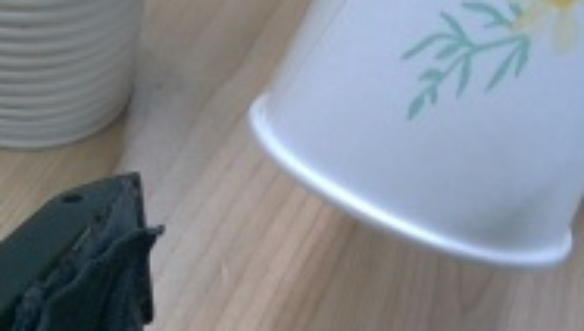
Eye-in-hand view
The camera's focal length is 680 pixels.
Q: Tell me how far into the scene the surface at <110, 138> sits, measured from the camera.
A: approximately 23.3 cm
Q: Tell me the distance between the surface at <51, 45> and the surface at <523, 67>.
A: approximately 13.5 cm
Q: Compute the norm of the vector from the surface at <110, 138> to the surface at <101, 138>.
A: approximately 0.3 cm
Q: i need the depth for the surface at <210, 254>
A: approximately 21.6 cm
